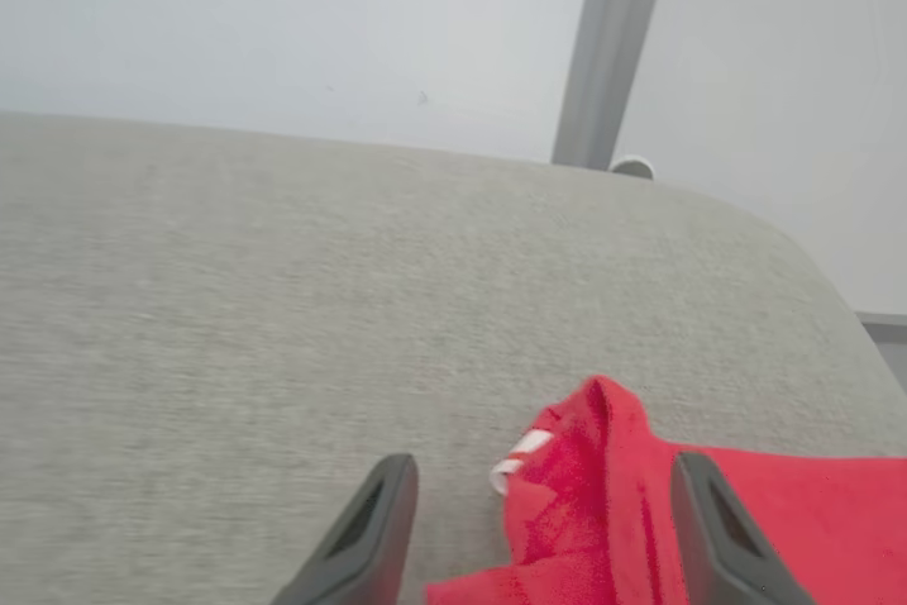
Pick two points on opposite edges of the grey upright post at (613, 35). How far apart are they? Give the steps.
Actual span ≈ 5.0 cm
Endpoints: (578, 27), (644, 42)
Span in pixels = √((644 - 578)² + (42 - 27)²) = 68 px
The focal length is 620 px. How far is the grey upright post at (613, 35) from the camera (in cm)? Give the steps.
Depth = focal length · actual span / span in pixels = 620 · 5.0 / 68 = 45.6 cm
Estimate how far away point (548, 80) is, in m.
0.461
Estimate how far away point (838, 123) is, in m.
0.608
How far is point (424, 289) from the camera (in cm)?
23.9
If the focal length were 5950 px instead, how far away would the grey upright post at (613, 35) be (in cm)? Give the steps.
Depth = focal length · actual span / span in pixels = 5950 · 5.0 / 68 = 437.5 cm
